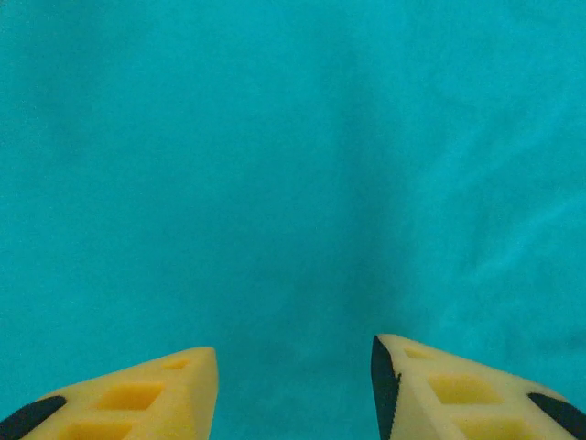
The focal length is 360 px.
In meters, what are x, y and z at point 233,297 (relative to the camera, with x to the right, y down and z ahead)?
(-0.017, 0.024, 0.112)

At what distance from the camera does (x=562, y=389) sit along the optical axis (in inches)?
4.39

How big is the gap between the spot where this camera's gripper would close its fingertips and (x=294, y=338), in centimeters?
2.0

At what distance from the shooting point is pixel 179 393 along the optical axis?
0.067m

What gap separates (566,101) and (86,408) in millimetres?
140

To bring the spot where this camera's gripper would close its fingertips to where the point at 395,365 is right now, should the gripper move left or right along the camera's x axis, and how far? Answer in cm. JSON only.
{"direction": "right", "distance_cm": 2.1}

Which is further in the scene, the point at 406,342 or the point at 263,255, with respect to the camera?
the point at 263,255

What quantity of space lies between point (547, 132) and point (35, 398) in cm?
18.4

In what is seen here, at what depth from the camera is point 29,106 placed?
115mm

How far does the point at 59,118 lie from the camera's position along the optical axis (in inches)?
4.51

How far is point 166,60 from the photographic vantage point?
0.109 m

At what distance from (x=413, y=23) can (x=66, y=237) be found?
4.98 inches

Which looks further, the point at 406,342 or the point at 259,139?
the point at 259,139

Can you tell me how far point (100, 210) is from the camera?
115 millimetres

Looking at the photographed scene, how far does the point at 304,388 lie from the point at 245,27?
0.113 m

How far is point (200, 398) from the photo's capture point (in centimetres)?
7.9

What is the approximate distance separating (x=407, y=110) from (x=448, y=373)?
72mm

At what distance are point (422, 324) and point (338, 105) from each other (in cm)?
7.1

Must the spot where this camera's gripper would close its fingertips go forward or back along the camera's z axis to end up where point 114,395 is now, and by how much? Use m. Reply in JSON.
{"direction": "back", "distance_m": 0.023}

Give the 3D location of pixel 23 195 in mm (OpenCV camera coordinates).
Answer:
(-87, -8, 117)

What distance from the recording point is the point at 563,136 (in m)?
0.104

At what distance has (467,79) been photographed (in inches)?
4.09

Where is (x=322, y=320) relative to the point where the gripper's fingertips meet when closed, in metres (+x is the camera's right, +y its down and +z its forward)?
(0.010, -0.004, 0.019)

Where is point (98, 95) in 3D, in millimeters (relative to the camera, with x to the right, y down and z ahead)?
(-59, -39, 112)

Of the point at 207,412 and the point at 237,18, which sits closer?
the point at 207,412
